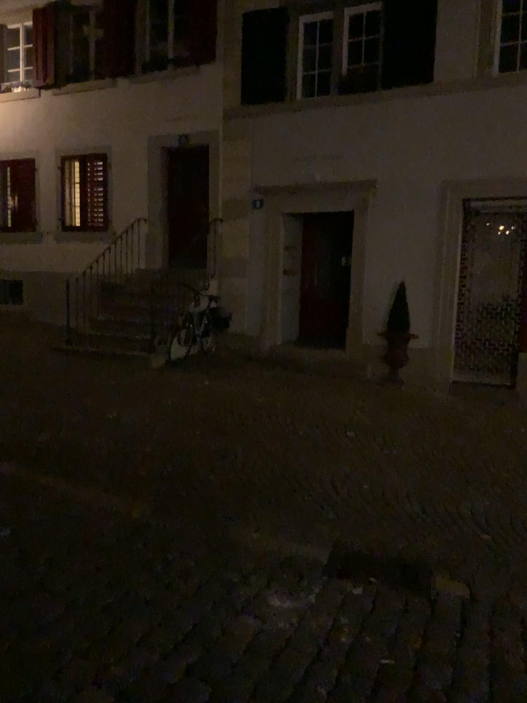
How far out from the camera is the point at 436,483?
4598mm

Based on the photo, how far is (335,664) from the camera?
2273mm

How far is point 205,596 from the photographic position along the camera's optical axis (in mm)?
2693

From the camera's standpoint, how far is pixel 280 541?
337cm

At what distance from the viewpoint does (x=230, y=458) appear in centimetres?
478

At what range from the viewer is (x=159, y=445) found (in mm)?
4957

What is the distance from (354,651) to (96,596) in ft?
3.70

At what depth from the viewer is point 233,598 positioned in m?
2.69

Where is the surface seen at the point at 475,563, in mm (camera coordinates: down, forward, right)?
(1261, 3363, 1223)

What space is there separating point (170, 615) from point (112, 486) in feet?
5.27

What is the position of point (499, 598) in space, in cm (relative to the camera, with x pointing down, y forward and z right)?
(130, 298, 121)

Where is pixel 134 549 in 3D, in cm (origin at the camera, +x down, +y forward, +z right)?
(108, 307, -67)

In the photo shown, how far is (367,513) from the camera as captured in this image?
3.93m

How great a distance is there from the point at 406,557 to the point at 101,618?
1757 mm

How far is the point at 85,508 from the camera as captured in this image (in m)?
3.55
